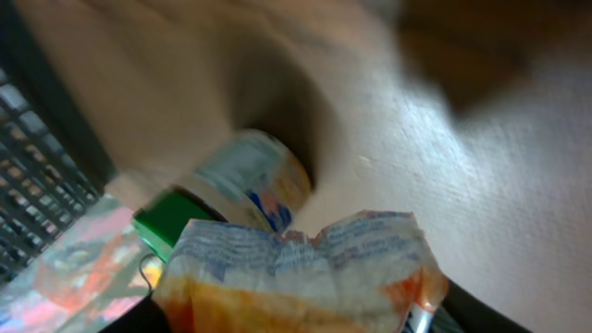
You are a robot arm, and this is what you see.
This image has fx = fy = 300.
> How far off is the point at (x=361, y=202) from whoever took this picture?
169 mm
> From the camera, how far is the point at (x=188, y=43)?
173 mm
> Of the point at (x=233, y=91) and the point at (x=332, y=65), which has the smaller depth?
the point at (x=332, y=65)
